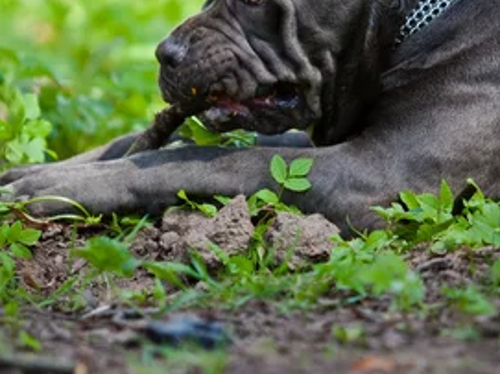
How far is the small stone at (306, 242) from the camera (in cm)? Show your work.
Endpoints: (264, 237), (340, 237)
Actual span ≈ 21.1 cm
Span in pixels = 340 - 264 = 76 px
Focal length ≈ 1430 px
Depth = focal length × actual span / span in pixels = 1430 × 21.1 / 76 = 397.0 cm
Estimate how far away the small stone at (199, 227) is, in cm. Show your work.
Endpoints: (157, 241), (253, 224)
Actual span ≈ 27.6 cm
Span in pixels = √((253 - 157)² + (241 - 224)²) = 97 px
Depth = focal length × actual span / span in pixels = 1430 × 27.6 / 97 = 406.9 cm
